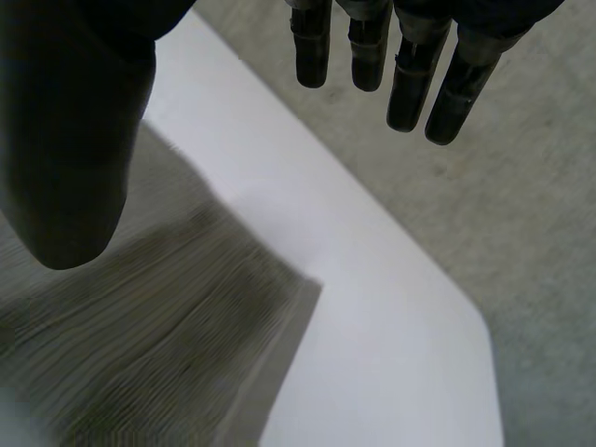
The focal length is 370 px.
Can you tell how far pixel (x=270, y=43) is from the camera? 58.7 centimetres
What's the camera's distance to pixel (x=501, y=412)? 66.3 centimetres
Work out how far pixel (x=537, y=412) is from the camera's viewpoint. 63.5 centimetres
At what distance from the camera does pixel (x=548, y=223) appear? 52.7 centimetres
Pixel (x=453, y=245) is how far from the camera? 59.0 centimetres
